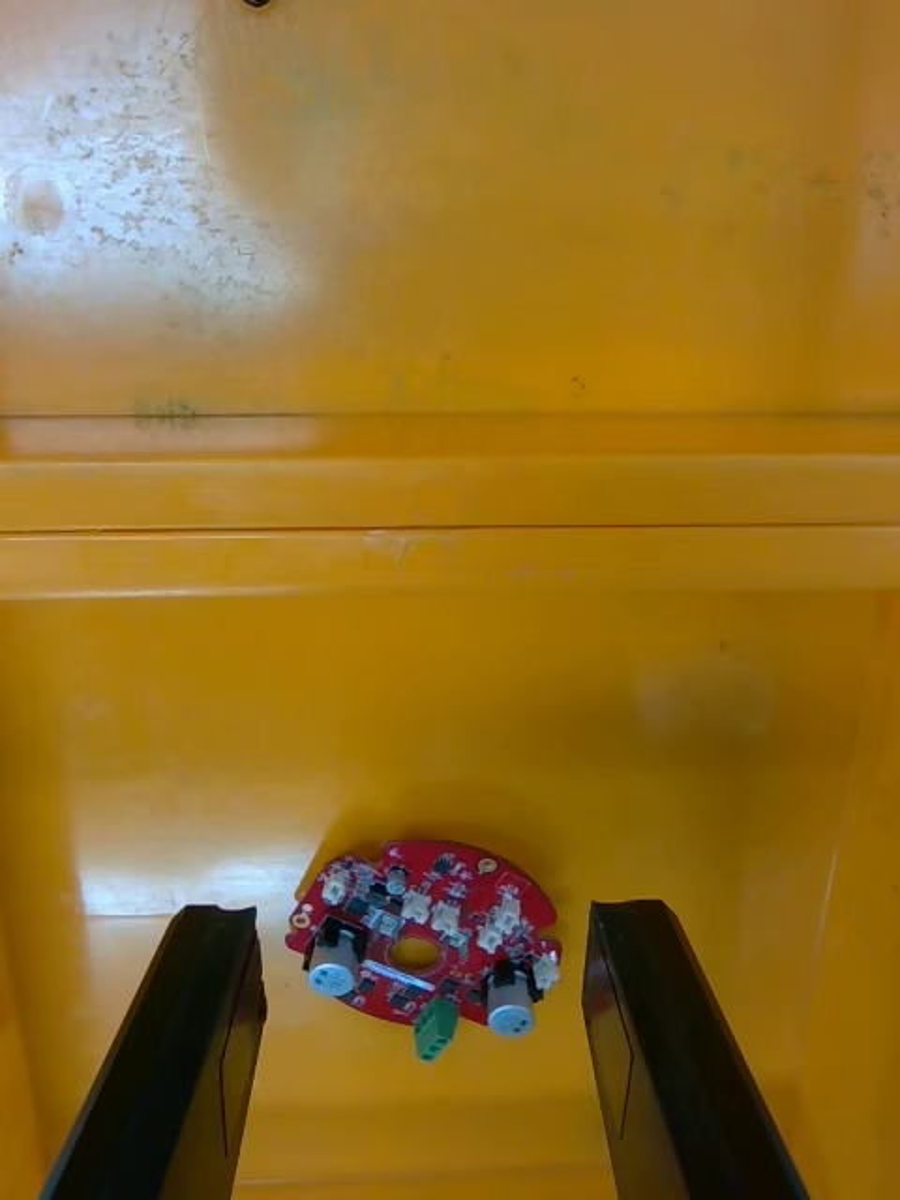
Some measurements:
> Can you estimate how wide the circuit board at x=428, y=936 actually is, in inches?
The circuit board at x=428, y=936: about 3.4 in.
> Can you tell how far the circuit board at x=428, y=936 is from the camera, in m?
Roughly 0.253 m from the viewpoint.
